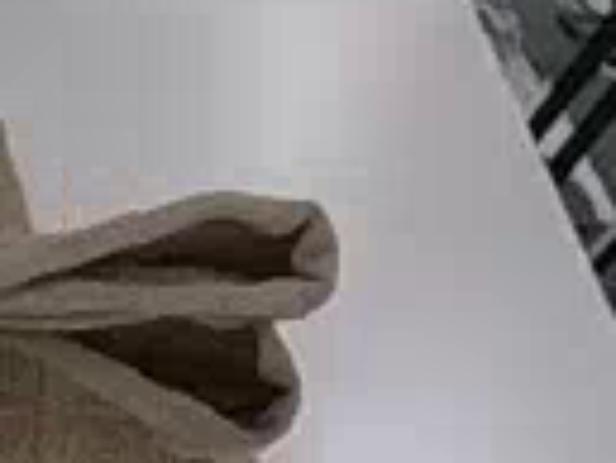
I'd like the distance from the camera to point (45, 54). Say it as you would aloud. Fifty-two centimetres.
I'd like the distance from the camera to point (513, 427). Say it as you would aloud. Forty-eight centimetres.
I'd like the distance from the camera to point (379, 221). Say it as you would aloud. Fifty-five centimetres.
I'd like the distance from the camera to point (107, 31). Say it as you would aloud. Fifty-six centimetres.
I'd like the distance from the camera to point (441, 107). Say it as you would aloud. Seventy centimetres.
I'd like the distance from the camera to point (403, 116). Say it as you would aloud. Sixty-six centimetres.
